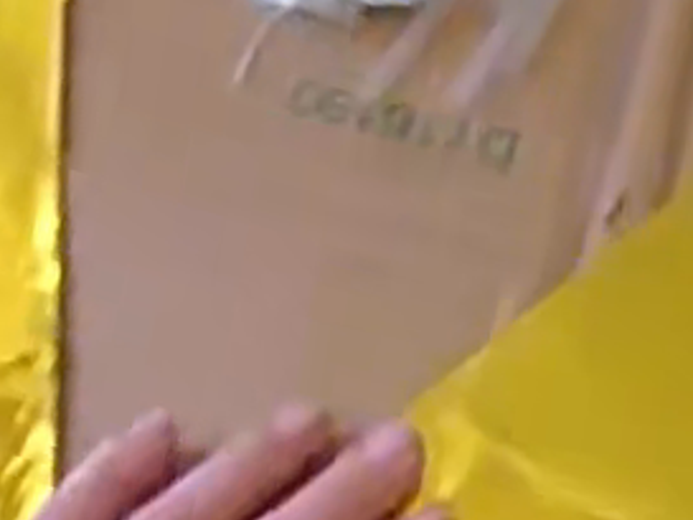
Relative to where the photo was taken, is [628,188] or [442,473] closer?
[442,473]

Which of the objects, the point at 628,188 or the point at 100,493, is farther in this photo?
the point at 628,188

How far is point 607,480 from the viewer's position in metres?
0.341

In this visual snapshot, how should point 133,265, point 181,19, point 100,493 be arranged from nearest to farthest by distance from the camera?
point 100,493, point 133,265, point 181,19

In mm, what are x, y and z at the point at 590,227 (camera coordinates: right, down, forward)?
(65, -9, 384)

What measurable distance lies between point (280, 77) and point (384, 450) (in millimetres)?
126

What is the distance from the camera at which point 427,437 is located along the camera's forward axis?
34.2cm

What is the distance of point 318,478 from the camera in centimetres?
33.2

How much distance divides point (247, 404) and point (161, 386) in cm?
2.1

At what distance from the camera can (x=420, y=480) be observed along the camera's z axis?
336 mm

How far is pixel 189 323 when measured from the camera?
36.7cm

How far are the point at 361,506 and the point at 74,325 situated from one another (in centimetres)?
8.8

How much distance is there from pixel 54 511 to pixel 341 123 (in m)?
0.140

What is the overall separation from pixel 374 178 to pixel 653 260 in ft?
0.257

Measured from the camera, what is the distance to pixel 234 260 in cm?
37.9

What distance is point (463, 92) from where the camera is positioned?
0.413 m

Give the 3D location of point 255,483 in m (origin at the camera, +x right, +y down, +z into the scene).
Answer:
(-0.020, 0.050, 0.329)

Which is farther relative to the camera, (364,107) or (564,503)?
(364,107)

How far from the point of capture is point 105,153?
0.397 meters

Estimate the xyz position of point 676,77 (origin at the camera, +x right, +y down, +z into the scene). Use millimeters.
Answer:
(95, -53, 413)

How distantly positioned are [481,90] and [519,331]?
8.4cm

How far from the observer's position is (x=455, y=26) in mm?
425

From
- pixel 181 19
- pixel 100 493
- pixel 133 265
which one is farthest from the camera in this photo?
pixel 181 19
